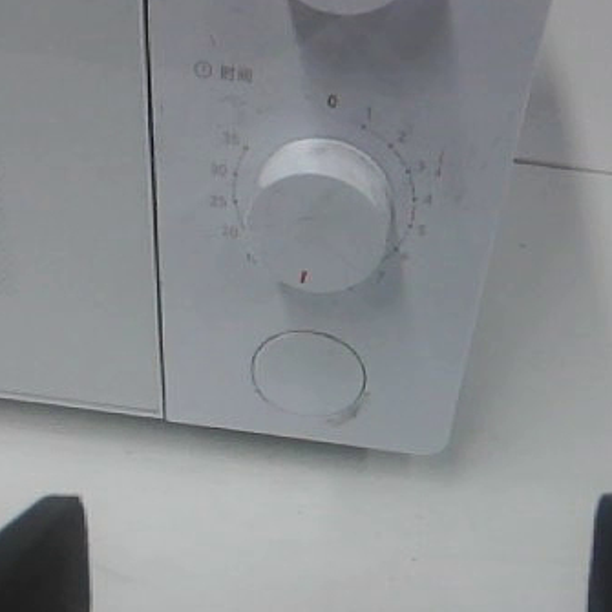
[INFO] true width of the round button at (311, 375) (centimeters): 3
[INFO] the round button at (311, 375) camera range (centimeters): 28
